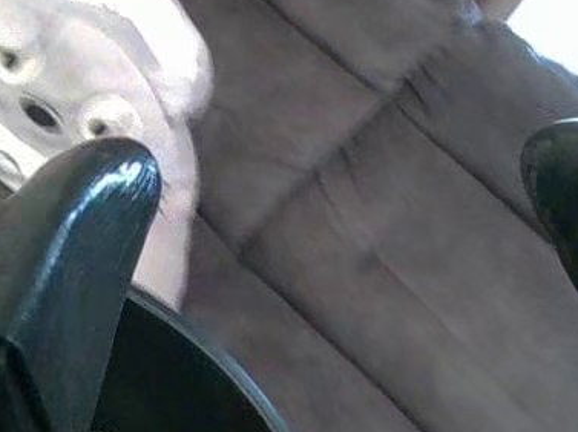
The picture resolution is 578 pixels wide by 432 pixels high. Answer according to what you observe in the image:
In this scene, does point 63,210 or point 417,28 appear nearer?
point 63,210

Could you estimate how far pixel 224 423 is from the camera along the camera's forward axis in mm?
326

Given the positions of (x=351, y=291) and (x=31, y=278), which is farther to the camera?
(x=351, y=291)

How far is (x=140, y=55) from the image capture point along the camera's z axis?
674 mm

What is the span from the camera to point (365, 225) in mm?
895

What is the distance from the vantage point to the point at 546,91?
2.888 ft

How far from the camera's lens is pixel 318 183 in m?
0.927

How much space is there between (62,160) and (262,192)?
0.847 metres

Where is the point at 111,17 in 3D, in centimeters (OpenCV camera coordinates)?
(-20.1, -22.4, 68.3)

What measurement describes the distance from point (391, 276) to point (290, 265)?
0.144 m

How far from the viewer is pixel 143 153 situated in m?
0.101

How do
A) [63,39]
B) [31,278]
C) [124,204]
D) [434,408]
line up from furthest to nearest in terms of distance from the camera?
[434,408]
[63,39]
[124,204]
[31,278]

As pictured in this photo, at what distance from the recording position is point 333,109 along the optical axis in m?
0.935

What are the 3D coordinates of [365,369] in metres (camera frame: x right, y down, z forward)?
(0.103, 0.211, 0.879)

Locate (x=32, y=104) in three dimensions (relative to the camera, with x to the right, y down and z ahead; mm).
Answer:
(-272, -118, 640)

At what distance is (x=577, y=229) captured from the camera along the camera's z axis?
93 mm

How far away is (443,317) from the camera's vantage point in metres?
0.856

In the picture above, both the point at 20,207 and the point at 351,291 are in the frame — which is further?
the point at 351,291

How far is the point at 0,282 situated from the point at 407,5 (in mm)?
954

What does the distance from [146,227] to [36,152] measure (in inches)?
24.25

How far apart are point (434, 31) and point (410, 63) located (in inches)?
2.41

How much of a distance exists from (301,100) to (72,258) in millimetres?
886

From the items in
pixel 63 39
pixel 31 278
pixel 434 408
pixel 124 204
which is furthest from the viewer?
pixel 434 408
